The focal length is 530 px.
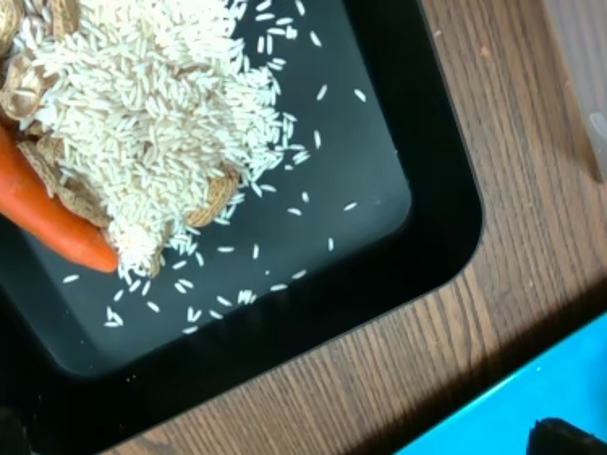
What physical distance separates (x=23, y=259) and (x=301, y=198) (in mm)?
111

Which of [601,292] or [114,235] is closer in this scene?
[114,235]

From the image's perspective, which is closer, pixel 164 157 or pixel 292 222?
pixel 164 157

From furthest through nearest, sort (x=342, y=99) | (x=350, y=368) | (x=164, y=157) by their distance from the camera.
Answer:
(x=350, y=368) → (x=342, y=99) → (x=164, y=157)

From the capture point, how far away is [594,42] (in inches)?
8.03

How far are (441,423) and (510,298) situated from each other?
68mm

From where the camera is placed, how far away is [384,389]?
0.25 m

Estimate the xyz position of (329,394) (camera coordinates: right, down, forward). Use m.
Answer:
(0.012, 0.079, 0.245)

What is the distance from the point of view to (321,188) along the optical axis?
0.709 feet

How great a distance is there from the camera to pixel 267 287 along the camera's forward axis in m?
0.22

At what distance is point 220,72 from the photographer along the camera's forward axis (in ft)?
0.63

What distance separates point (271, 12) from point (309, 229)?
84 millimetres

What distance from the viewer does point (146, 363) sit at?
217mm

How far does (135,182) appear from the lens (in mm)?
185

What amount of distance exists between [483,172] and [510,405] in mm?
121

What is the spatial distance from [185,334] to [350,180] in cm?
9.4

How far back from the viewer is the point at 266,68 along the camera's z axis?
19.9cm

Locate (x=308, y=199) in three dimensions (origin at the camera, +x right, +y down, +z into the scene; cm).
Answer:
(0.2, -1.1, 21.6)

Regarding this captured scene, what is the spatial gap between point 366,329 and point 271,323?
0.05m

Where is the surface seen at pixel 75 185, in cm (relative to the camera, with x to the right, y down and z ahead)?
(-8.0, -1.5, 18.1)

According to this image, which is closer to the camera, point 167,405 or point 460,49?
point 167,405

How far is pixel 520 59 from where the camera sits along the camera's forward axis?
22.5 cm

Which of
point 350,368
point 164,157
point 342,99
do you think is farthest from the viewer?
point 350,368
